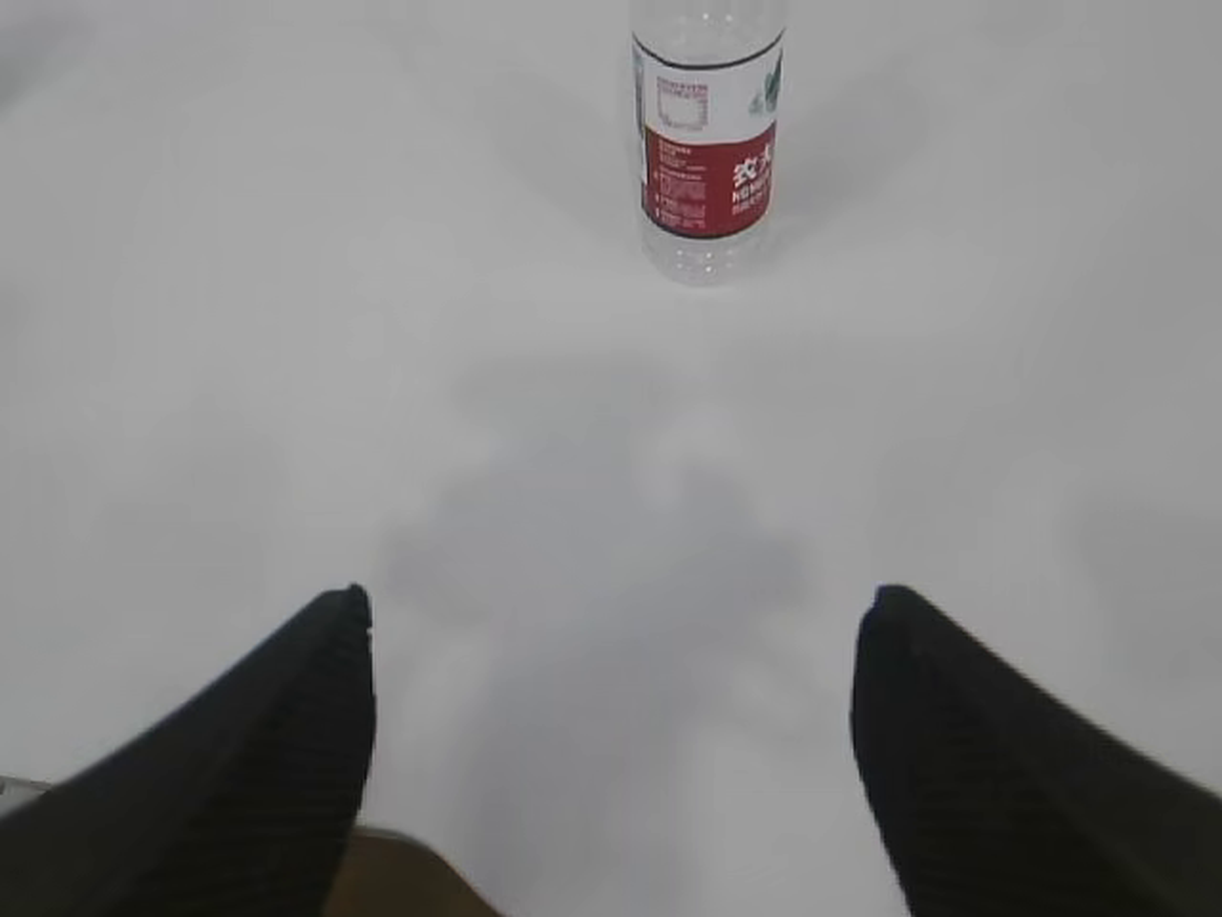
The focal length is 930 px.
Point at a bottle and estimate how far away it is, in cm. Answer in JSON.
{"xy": [707, 56], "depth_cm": 36.5}
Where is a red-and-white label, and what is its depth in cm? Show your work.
Pixel: (707, 119)
Edges: (639, 139), (773, 138)
Size in the image = sqrt((773 - 639)^2 + (139 - 138)^2) = 134 px
True size: about 5.8 cm
Depth = focal length * true size / size in the image = 930 * 5.8 / 134 = 40.3 cm
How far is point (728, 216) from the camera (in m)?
0.433
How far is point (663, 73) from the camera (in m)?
0.377
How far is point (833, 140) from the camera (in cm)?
52.6
